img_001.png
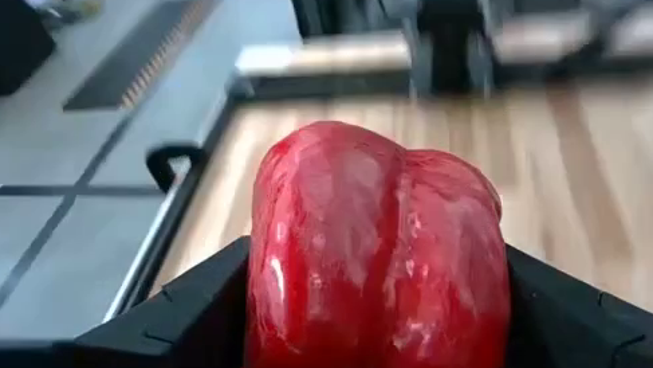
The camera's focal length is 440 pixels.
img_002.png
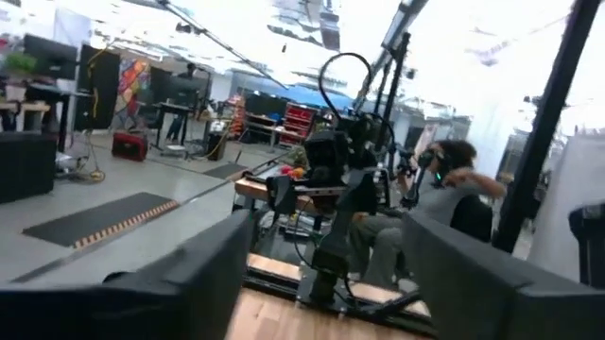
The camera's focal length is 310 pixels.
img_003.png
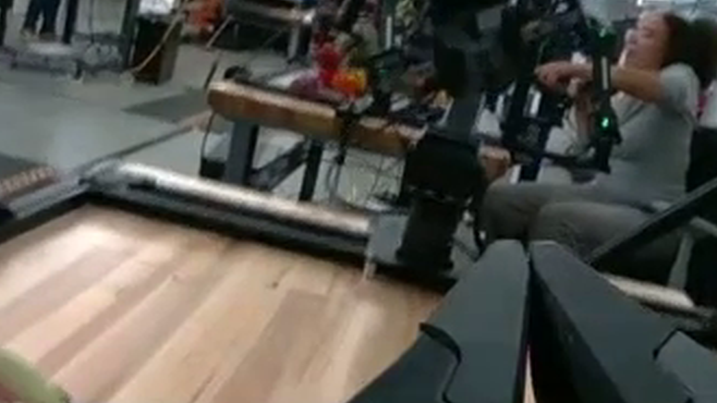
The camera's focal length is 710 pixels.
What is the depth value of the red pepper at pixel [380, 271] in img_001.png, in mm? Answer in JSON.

{"estimate_mm": 77}

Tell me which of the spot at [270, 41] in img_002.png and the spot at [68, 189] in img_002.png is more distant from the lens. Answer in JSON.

{"estimate": "spot at [270, 41] in img_002.png"}

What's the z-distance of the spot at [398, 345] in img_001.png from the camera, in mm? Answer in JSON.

{"estimate_mm": 74}

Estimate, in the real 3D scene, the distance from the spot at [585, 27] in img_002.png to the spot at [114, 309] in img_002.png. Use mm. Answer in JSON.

{"estimate_mm": 836}

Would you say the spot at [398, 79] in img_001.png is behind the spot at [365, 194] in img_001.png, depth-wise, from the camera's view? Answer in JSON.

{"estimate": true}

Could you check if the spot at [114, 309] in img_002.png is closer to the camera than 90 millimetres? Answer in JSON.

{"estimate": true}

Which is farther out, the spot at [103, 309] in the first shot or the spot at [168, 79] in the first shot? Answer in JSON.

{"estimate": "spot at [168, 79] in the first shot"}

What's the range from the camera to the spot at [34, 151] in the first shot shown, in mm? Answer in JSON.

{"estimate_mm": 2362}

